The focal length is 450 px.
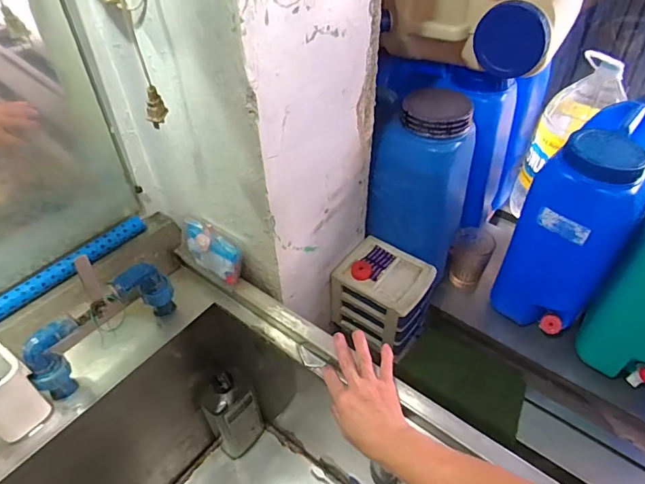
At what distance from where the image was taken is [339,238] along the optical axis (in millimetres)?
821

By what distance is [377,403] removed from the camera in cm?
54.3

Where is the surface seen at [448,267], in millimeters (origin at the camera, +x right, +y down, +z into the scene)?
(282, 57, 981)

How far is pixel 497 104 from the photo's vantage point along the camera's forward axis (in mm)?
827

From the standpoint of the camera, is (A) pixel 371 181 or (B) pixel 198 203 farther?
(A) pixel 371 181

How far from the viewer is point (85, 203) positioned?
675 mm

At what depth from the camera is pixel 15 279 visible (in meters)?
0.650

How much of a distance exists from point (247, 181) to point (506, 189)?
782mm

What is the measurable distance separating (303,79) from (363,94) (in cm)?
14.4

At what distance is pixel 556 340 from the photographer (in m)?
0.866

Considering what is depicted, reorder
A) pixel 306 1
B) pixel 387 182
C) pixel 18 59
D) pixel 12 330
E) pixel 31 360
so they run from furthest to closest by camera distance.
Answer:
pixel 18 59 → pixel 387 182 → pixel 12 330 → pixel 31 360 → pixel 306 1

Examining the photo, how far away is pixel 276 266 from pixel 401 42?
47.8 centimetres

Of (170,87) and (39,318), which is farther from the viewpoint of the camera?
(39,318)

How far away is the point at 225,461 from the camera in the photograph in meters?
0.924

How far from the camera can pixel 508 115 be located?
0.885 m

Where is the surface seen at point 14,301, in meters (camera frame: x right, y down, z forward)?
(-0.404, 0.079, 0.631)

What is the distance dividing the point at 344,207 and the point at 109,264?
0.374 metres

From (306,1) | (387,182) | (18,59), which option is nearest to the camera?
(306,1)

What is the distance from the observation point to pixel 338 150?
68.5 cm

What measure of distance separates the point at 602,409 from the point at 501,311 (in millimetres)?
266

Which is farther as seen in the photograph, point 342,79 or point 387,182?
point 387,182

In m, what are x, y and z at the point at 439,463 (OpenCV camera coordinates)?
(0.125, 0.235, 0.466)
